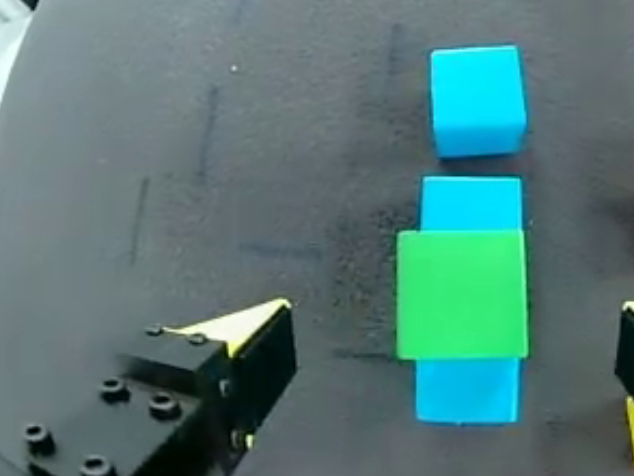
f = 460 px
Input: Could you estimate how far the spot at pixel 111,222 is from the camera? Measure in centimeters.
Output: 22 cm
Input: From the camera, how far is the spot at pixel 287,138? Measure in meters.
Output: 0.19 m
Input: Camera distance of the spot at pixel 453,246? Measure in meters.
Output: 0.11 m
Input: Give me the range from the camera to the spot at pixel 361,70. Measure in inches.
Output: 7 in
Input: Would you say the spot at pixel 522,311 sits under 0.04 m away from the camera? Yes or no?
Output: No
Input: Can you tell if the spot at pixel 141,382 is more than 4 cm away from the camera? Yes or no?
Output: Yes
